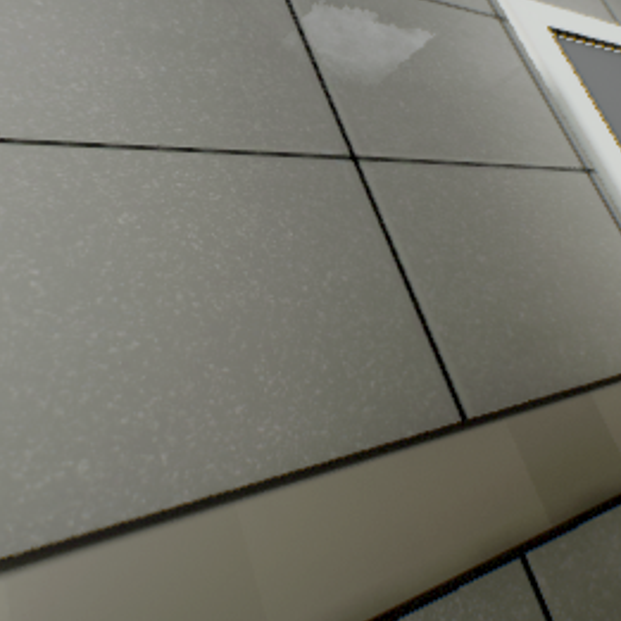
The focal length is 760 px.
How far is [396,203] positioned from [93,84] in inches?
22.8

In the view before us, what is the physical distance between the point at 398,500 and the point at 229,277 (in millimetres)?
355

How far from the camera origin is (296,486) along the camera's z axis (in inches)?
36.9

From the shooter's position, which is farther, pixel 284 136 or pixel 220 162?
pixel 284 136

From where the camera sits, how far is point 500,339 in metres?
1.38

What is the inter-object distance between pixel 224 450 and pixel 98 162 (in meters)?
0.41

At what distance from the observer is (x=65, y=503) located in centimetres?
82

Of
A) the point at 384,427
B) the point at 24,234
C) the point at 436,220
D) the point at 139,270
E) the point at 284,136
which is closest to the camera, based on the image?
the point at 24,234

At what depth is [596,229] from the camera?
1.78 m

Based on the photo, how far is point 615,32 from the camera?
7.97 ft

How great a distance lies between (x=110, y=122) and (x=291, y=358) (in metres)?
0.42

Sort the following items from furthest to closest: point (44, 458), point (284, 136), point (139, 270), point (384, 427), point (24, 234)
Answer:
point (284, 136), point (384, 427), point (139, 270), point (24, 234), point (44, 458)

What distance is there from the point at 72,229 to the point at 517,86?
4.35 ft

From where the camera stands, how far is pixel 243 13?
1.33 m

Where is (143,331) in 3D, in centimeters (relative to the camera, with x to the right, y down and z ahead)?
(-21, 2, 95)

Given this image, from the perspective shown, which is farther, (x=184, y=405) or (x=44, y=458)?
(x=184, y=405)

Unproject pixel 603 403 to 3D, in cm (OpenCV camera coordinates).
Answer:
(49, 14, 139)

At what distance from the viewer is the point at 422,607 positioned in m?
1.05

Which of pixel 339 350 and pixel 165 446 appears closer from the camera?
pixel 165 446

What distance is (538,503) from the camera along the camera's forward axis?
1183 mm

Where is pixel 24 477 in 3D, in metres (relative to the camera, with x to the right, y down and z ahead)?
(-0.29, 0.16, 0.81)

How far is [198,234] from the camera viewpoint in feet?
3.48

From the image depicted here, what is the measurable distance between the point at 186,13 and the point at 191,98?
7.6 inches
